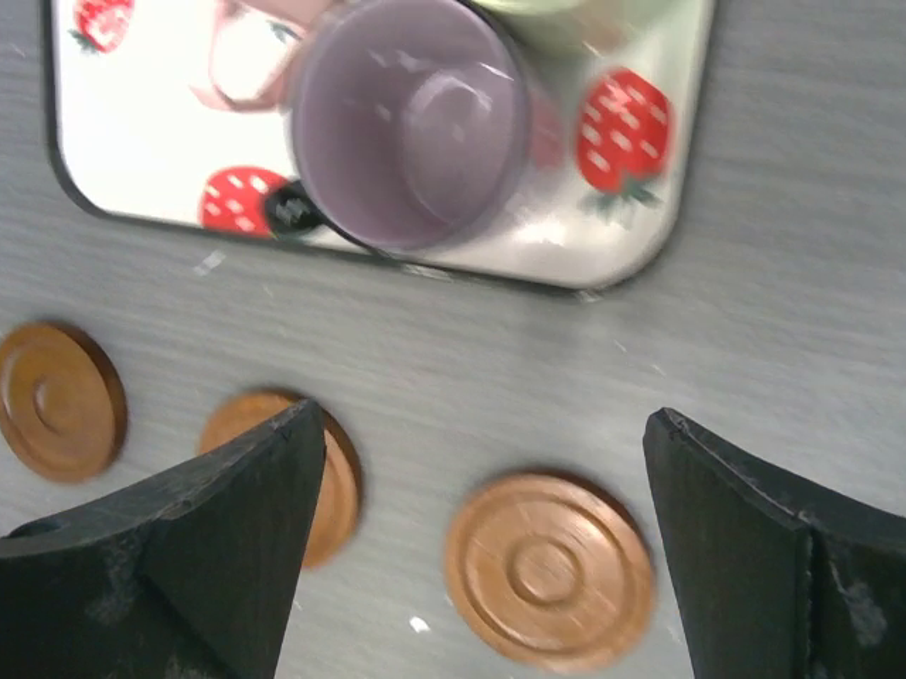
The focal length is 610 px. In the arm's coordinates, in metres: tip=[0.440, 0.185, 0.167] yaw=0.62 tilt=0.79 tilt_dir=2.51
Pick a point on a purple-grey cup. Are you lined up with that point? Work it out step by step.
Purple-grey cup: at (416, 120)
Spot straight below the gripper: (583, 343)
Offset right in the picture ~ -0.080 m
Offset up in the picture ~ 0.106 m
Picture right, in the arm's axes = (cos(yaw), sin(yaw)) = (cos(0.62), sin(0.62)) = (0.814, 0.581)
Picture up, in the arm's axes = (-sin(yaw), cos(yaw)) = (-0.581, 0.814)
Move = offset right * picture right + offset up * picture up = -0.080 * (0.814, 0.581) + 0.106 * (-0.581, 0.814) = (-0.127, 0.040) m
New position = tip + move = (0.440, 0.185) + (-0.127, 0.040) = (0.313, 0.225) m
Length of the move = sqrt((-0.127)**2 + 0.040**2) = 0.133 m
Lined up (within 0.02 m)? 0.133 >= 0.02, so no
